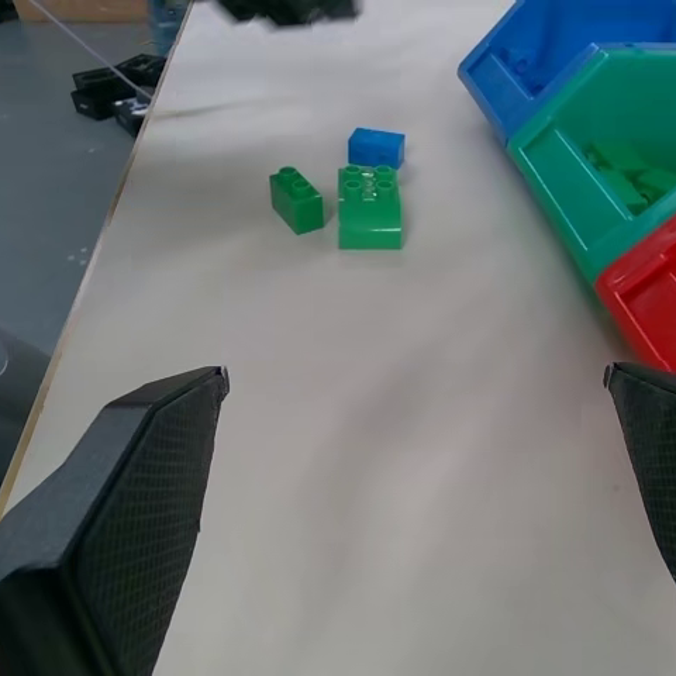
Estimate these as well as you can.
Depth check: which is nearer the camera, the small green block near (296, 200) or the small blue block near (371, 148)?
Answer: small green block
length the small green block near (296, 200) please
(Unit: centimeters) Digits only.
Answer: 3.6
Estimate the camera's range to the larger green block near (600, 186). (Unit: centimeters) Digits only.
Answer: 24.1
